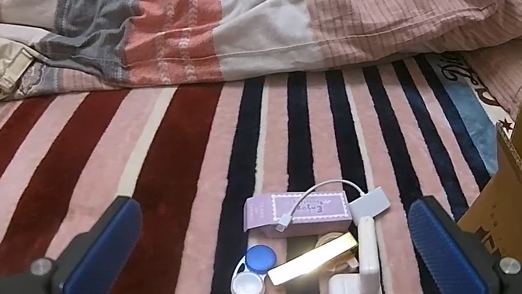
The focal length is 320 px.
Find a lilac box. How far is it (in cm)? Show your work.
Position in the image: (324, 212)
Opposite edges: (243, 216), (350, 214)
Size in pixels = √((350 - 243)² + (216 - 214)²) = 107 px
True size ≈ 10.8 cm
Depth = focal length × true size / size in pixels = 320 × 10.8 / 107 = 32.3 cm
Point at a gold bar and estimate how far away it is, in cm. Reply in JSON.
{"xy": [318, 256], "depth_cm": 26.9}
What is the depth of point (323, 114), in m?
0.469
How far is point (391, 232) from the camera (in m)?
0.312
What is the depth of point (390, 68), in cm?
58.8
